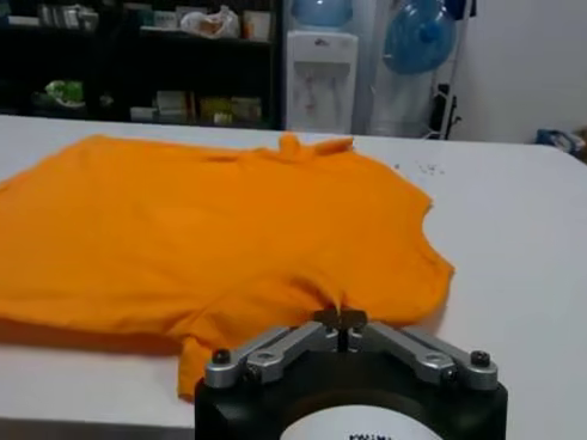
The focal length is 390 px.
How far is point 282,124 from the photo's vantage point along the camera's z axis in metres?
1.847

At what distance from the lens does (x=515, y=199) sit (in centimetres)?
51.8

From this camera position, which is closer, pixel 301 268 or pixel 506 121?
pixel 301 268

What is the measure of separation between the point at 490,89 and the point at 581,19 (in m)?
0.503

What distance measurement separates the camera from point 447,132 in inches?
78.10

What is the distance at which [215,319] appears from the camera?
292 mm

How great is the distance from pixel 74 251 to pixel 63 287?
2.22 inches

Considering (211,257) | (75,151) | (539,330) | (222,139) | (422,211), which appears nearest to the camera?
(539,330)

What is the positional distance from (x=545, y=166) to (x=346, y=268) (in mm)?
473

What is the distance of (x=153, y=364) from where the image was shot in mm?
277

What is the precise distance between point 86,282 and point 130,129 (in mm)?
467

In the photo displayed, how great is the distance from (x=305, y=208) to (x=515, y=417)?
295mm

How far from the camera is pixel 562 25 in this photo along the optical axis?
6.021ft

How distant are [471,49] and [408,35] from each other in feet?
1.989

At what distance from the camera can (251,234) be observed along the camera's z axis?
16.29 inches

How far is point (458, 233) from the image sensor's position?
43.8 centimetres

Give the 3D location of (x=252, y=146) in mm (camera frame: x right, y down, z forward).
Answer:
(-68, -125, 675)

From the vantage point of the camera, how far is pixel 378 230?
0.421 metres

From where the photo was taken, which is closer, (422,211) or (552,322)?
(552,322)

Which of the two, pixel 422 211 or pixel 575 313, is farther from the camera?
pixel 422 211

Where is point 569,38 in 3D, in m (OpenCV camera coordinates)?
(1.383, -0.907, 1.860)

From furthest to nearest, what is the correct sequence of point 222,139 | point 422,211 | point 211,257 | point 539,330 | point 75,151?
point 222,139 > point 75,151 > point 422,211 > point 211,257 > point 539,330

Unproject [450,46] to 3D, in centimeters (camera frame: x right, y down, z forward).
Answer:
(62.1, -68.9, 150.8)
